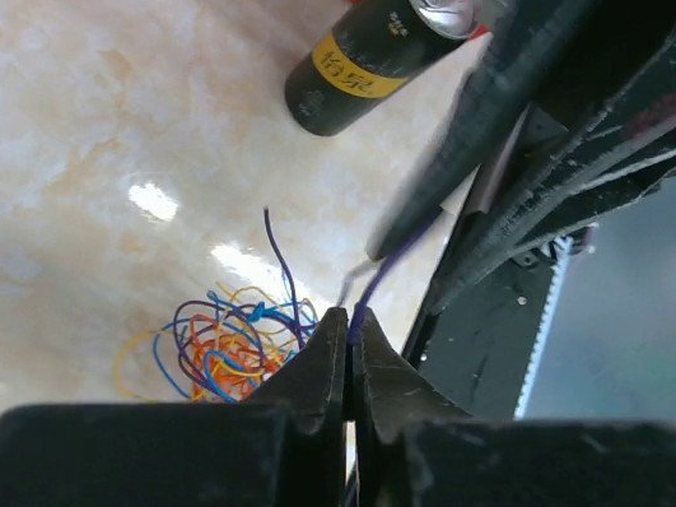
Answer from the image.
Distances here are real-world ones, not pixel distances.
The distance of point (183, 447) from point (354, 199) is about 36 cm.
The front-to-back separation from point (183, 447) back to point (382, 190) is 37 cm.
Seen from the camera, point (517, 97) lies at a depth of 10 cm.
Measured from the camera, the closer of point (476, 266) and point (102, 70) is point (476, 266).
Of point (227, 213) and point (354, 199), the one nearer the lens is point (227, 213).
